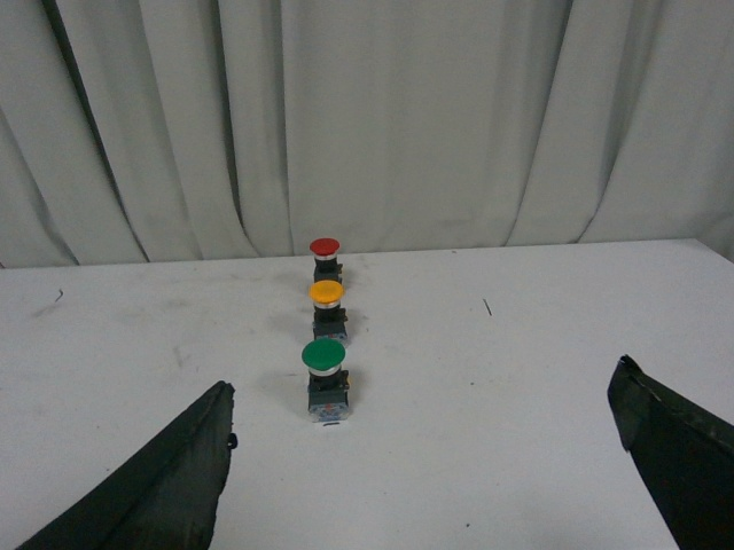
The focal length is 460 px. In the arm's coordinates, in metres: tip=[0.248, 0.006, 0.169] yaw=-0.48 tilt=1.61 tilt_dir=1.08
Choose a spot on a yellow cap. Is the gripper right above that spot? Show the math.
Yellow cap: at (325, 292)
Going straight down, the gripper lands: below the image
Error right in the image ~ -0.058 m
Error up in the image ~ 0.345 m
Image right, in the arm's axes = (cos(yaw), sin(yaw)) = (cos(-0.48), sin(-0.48)) = (0.887, -0.462)
Image up, in the arm's axes = (-sin(yaw), cos(yaw)) = (0.462, 0.887)
Move = error right * image right + error up * image up = -0.058 * (0.887, -0.462) + 0.345 * (0.462, 0.887) = (0.108, 0.333) m
New position = tip + move = (0.248, 0.006) + (0.108, 0.333) = (0.356, 0.339) m
Length of the move = sqrt(0.108**2 + 0.333**2) = 0.350 m
Lined up (within 0.02 m)? 0.350 >= 0.02, so no
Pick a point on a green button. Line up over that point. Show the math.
Green button: at (322, 354)
Going straight down, the gripper lands: below the image
Error right in the image ~ -0.051 m
Error up in the image ~ 0.242 m
Image right, in the arm's axes = (cos(yaw), sin(yaw)) = (cos(-0.48), sin(-0.48)) = (0.887, -0.462)
Image up, in the arm's axes = (-sin(yaw), cos(yaw)) = (0.462, 0.887)
Move = error right * image right + error up * image up = -0.051 * (0.887, -0.462) + 0.242 * (0.462, 0.887) = (0.067, 0.238) m
New position = tip + move = (0.248, 0.006) + (0.067, 0.238) = (0.315, 0.244) m
Length of the move = sqrt(0.067**2 + 0.238**2) = 0.247 m
Already lined up (within 0.02 m)? 0.247 >= 0.02, so no
